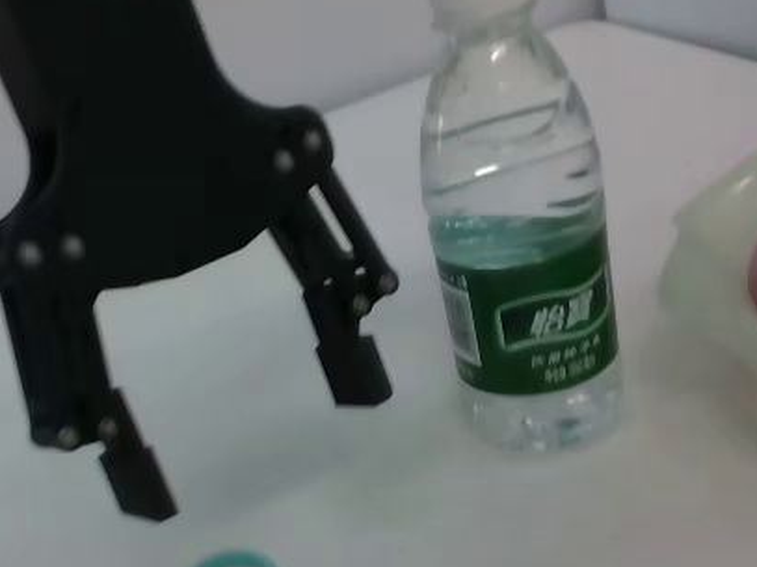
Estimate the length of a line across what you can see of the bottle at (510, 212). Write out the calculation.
True size: about 5.7 cm
Edge pixels: (429, 220), (603, 203)
Apparent size = sqrt((603 - 429)^2 + (220 - 203)^2) = 175 px
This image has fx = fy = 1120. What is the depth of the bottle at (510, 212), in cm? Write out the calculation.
Depth = focal length * true size / apparent size = 1120 * 5.7 / 175 = 36.5 cm
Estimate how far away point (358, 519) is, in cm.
42.1
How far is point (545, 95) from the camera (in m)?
0.360
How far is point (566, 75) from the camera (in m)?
0.368
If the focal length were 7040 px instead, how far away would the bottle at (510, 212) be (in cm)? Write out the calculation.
Depth = focal length * true size / apparent size = 7040 * 5.7 / 175 = 229.3 cm
